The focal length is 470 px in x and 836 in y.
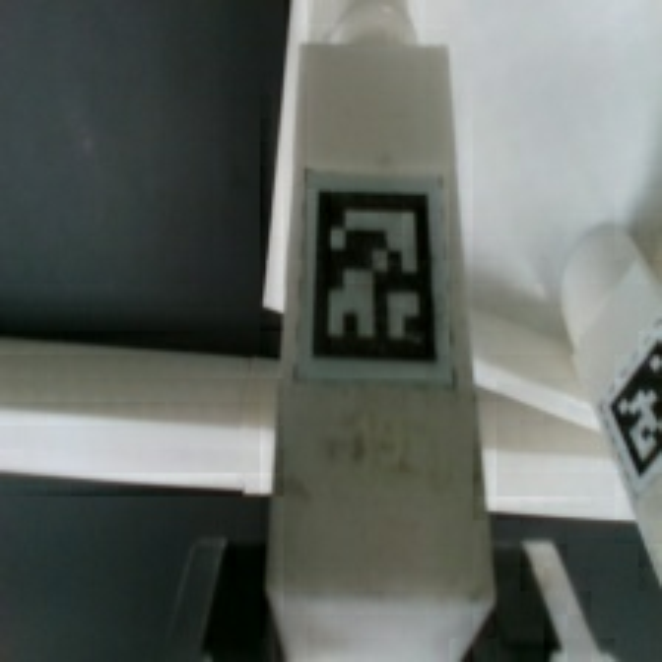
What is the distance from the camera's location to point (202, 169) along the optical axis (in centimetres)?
19.8

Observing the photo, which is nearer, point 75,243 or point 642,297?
point 642,297

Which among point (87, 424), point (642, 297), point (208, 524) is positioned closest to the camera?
point (642, 297)

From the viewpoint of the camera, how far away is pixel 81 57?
0.605 ft

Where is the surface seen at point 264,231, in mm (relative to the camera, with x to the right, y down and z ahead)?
(-32, -23, 206)

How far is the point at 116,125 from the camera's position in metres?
0.19

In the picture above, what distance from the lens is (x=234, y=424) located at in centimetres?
21.1

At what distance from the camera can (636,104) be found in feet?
0.61

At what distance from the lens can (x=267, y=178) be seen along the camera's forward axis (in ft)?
0.65

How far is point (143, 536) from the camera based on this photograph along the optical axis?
0.855ft

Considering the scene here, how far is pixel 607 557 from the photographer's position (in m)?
0.26

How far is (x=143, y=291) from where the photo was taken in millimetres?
216

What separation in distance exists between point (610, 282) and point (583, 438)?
4.2 centimetres

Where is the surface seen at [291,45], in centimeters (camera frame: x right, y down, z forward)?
(-1.5, -5.4, 16.0)

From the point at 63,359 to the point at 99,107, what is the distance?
0.241 ft

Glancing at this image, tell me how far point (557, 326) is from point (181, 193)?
17.1 centimetres

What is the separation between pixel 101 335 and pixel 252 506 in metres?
0.09

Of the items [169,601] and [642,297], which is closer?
[642,297]

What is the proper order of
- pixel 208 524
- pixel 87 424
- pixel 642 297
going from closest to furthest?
pixel 642 297
pixel 87 424
pixel 208 524

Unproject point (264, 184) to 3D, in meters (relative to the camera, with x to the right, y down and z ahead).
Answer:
(-0.031, -0.034, 0.200)

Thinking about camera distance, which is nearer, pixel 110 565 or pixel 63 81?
pixel 63 81

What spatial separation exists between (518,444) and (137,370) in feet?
0.58
